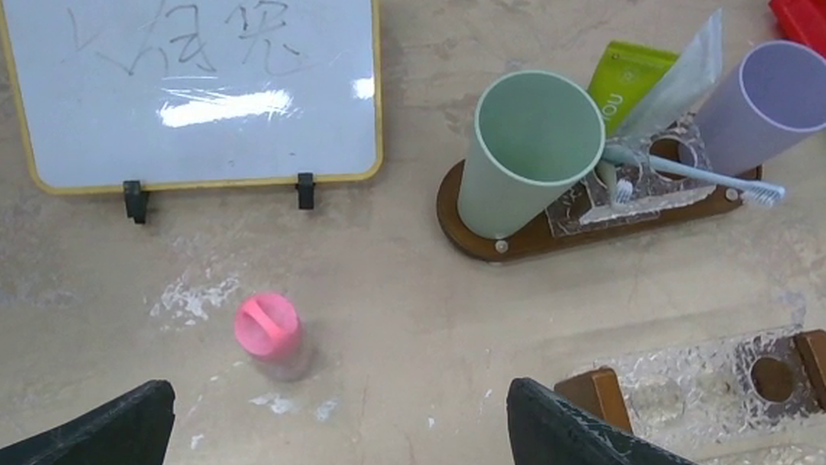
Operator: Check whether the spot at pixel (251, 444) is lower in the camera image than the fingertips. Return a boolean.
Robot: True.
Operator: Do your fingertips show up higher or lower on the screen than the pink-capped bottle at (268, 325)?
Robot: Lower.
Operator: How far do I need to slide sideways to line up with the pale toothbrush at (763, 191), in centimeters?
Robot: Right by 27 cm.
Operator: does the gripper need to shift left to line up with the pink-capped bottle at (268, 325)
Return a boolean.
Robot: True
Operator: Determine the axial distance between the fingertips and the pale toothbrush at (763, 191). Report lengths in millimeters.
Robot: Around 217 mm.
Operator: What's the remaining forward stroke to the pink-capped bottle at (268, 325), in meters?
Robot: Around 0.14 m.
